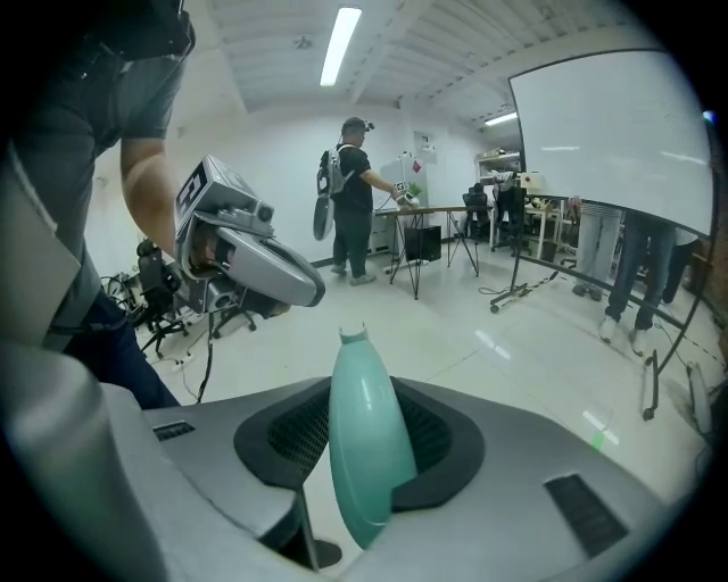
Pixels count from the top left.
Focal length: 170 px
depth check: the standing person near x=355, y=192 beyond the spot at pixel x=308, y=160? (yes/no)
no
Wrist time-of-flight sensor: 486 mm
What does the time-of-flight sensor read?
The time-of-flight sensor reads 486 mm.
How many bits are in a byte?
There are eight bits in a byte.
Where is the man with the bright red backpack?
The man by the table in the background is wearing a grey backpack, not a bright red one.
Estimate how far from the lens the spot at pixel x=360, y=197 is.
roughly 1.9 metres
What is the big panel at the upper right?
A whiteboard on a stand
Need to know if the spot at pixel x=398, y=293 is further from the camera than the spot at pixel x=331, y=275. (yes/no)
no
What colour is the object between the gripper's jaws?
It is teal green.
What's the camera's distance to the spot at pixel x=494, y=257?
roughly 2.8 metres
